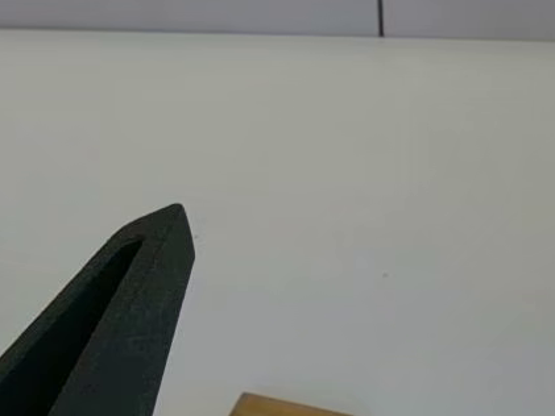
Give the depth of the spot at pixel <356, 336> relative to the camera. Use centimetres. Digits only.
40.5
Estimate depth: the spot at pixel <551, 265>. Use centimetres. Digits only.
42.5
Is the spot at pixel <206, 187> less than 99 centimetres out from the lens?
Yes.
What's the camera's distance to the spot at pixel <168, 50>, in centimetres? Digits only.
68.1
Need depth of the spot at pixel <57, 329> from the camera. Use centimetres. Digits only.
9.9
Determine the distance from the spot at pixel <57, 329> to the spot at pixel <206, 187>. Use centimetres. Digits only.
42.7
